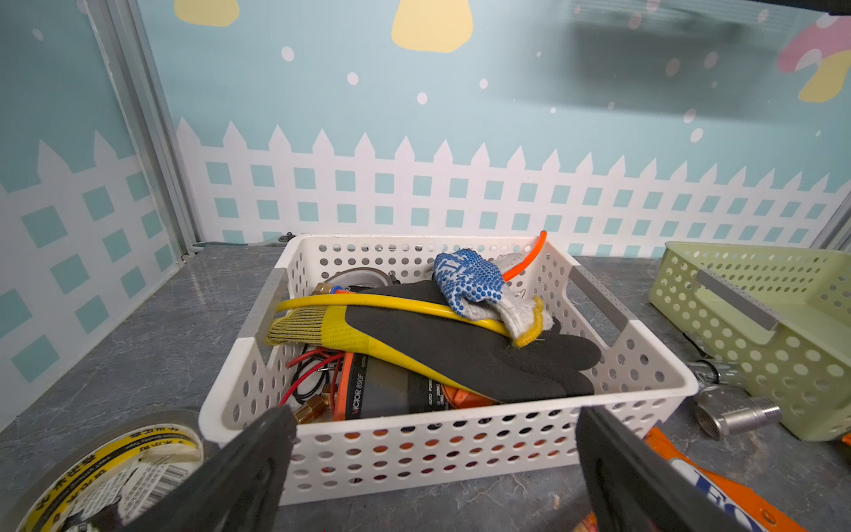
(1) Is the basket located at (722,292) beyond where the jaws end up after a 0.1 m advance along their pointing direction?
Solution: Yes
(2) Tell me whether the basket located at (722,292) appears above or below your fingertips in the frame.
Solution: Above
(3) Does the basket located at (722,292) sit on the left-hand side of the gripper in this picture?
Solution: No
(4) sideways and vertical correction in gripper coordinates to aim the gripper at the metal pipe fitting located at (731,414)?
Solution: Right by 0.247 m / down by 0.130 m
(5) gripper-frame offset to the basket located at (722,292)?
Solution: Right by 0.301 m / down by 0.080 m / forward by 0.195 m
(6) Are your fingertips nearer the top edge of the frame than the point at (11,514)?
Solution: Yes
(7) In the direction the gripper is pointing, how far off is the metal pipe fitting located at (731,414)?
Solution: 0.100 m
